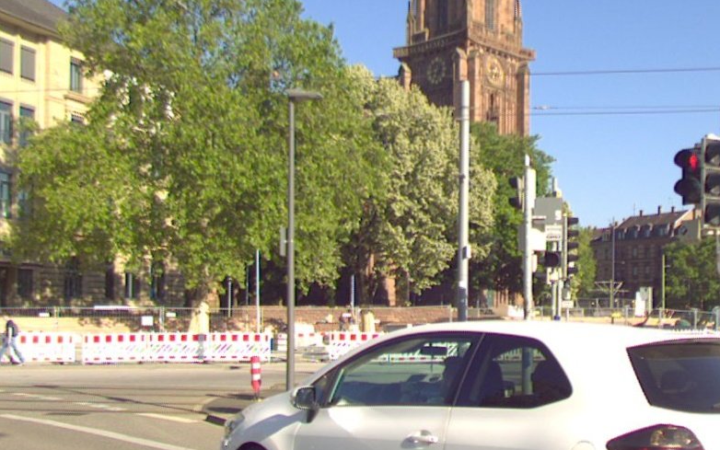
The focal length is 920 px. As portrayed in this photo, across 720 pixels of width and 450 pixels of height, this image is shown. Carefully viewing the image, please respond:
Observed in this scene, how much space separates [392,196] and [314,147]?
526 centimetres

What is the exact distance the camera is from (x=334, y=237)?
45.4 m

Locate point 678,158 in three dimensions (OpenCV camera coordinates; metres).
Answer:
(3.04, -0.61, 8.60)

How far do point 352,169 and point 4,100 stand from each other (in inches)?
1011

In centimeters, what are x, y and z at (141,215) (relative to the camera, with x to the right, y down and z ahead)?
(-1003, -34, 4377)

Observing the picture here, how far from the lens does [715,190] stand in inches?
320

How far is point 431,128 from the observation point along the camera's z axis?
177 ft

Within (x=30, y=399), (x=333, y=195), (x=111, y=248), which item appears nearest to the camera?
(x=30, y=399)

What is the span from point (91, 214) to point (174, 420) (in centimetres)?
3046

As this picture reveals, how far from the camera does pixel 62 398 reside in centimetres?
1836

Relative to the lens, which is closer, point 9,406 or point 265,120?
point 9,406

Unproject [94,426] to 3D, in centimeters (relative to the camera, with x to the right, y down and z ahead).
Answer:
(-372, 279, 1318)

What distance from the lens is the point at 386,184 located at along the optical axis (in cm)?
5075

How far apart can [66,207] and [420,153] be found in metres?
19.5

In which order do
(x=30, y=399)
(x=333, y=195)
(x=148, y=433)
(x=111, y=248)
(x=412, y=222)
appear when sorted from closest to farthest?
(x=148, y=433), (x=30, y=399), (x=111, y=248), (x=333, y=195), (x=412, y=222)

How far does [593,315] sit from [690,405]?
994 mm

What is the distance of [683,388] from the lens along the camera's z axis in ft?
13.0

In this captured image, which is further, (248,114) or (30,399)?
(248,114)

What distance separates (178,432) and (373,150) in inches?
1438

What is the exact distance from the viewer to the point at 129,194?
145 ft

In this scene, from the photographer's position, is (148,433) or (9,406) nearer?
(148,433)

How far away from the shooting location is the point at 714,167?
811cm

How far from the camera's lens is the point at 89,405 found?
17.0 m
